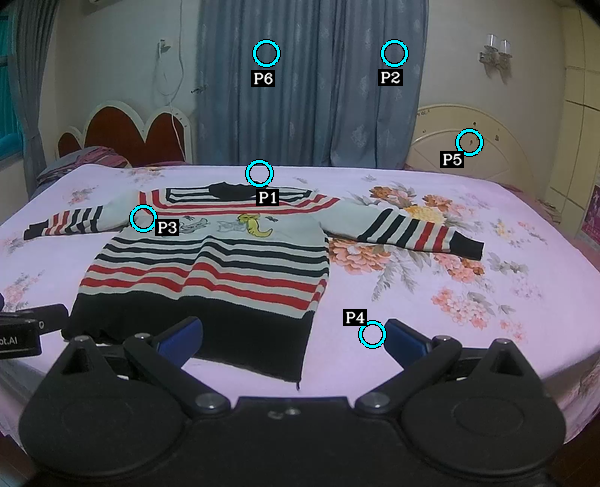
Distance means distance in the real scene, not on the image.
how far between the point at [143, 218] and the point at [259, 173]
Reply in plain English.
Around 0.424 meters, point to point.

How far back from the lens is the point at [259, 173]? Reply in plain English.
0.880 meters from the camera.

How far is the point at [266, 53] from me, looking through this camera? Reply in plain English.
The camera is 1.533 meters from the point at [266, 53].

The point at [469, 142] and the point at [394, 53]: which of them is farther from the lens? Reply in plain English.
the point at [469, 142]

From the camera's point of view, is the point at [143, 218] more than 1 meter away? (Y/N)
N

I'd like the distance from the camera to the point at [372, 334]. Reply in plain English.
That's 0.335 meters.

